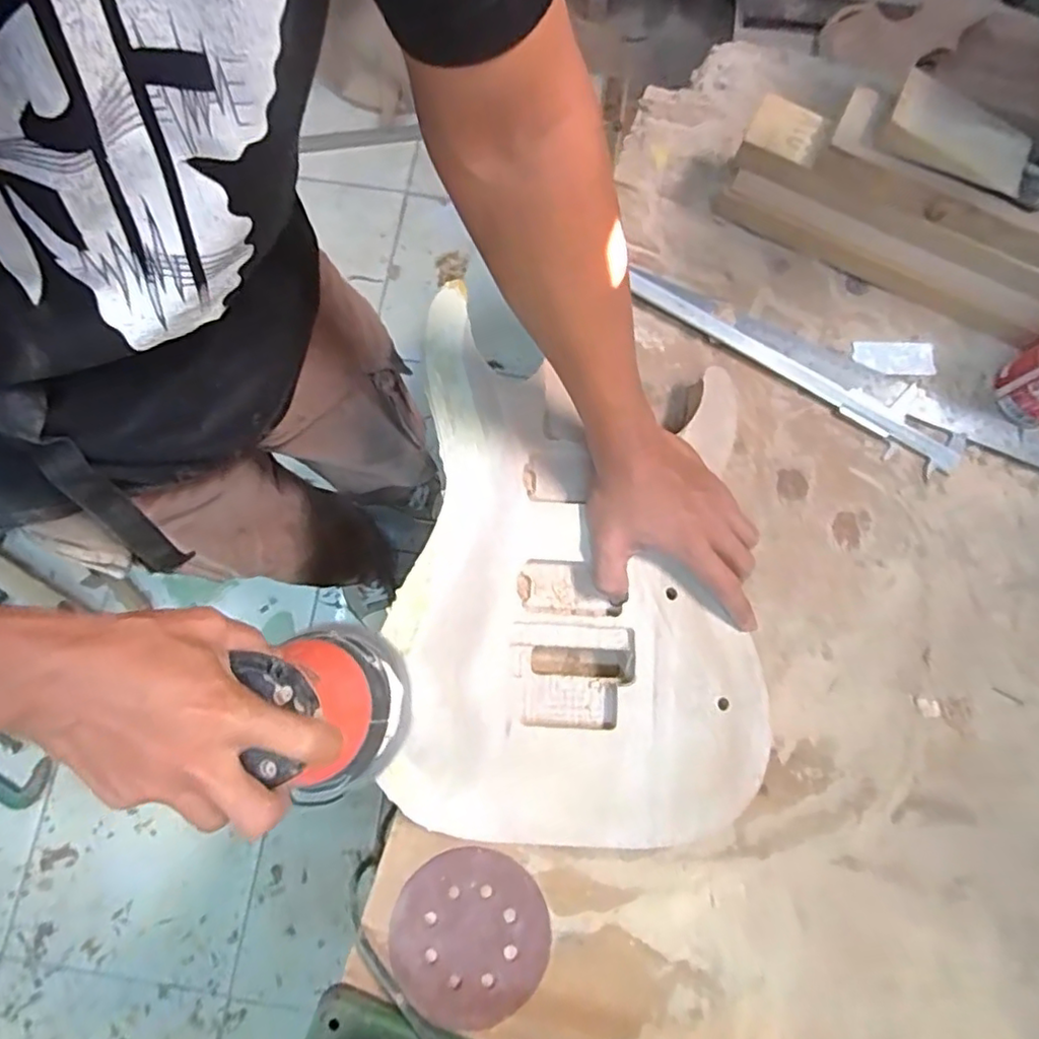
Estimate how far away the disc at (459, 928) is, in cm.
48.6
